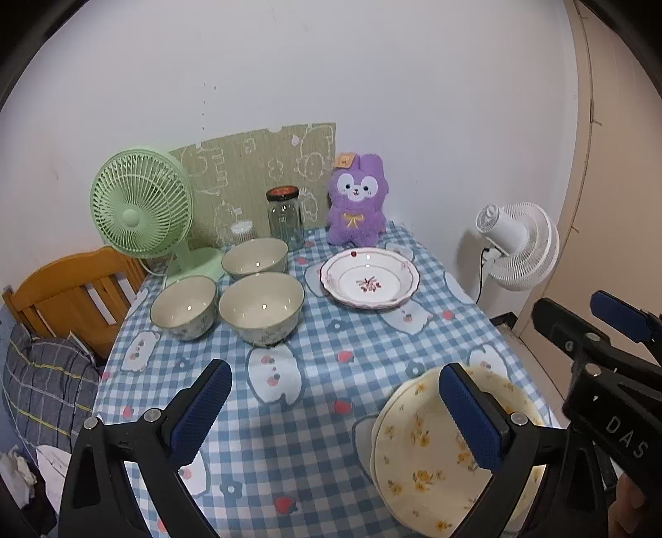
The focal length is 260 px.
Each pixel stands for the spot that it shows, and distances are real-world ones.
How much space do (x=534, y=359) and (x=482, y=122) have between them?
4.092 ft

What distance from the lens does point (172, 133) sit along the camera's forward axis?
1.365 feet

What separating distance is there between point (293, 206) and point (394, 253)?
23.3 cm

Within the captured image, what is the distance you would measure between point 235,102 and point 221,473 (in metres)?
0.67

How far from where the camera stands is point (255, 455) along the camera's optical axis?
0.797ft

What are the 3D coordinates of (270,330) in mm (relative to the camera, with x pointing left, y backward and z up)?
(79, -310, -51)

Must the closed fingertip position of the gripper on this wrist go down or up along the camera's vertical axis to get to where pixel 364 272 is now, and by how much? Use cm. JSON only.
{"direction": "up", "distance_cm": 6.7}

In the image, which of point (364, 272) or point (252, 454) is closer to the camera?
point (252, 454)

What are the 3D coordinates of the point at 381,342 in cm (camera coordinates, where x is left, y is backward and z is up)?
(-7.2, -37.2, -8.0)

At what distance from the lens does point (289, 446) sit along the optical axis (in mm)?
254

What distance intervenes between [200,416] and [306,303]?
1.218 ft

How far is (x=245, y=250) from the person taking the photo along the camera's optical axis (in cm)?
48.4

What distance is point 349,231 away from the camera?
0.56m

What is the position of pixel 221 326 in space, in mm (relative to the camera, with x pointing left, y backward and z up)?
(193, -405, -65)

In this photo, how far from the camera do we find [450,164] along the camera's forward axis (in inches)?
24.63

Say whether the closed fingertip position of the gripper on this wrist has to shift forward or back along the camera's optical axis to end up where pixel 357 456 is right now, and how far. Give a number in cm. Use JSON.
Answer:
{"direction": "forward", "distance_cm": 11.2}

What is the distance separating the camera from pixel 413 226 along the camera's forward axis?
73.3 cm

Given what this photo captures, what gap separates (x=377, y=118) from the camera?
516 mm

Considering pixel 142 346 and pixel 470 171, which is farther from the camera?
pixel 470 171

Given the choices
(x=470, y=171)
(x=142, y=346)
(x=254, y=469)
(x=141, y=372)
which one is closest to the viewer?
(x=254, y=469)

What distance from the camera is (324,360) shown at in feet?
1.14

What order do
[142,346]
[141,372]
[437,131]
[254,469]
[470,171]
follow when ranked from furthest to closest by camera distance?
[470,171], [437,131], [142,346], [141,372], [254,469]

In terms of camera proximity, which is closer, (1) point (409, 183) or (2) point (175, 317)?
(2) point (175, 317)

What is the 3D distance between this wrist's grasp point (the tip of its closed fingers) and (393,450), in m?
0.16

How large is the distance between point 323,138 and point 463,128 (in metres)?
0.41

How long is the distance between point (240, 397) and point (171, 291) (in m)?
0.23

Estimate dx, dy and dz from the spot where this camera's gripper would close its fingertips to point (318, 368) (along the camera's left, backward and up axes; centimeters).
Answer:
(2.1, -20.6, -7.5)
